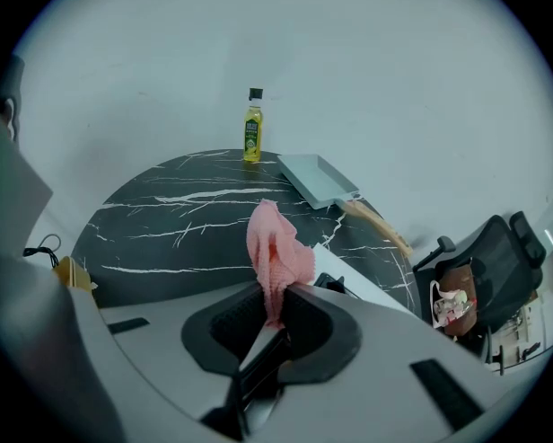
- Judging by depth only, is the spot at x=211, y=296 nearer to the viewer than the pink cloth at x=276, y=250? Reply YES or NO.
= YES
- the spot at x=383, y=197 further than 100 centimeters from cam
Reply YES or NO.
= NO
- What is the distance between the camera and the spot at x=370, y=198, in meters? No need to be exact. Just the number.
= 0.61
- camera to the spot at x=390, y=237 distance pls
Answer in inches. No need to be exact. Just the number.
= 8
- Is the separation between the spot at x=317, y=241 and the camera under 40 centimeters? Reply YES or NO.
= YES
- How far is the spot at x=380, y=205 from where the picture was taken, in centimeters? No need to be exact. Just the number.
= 61
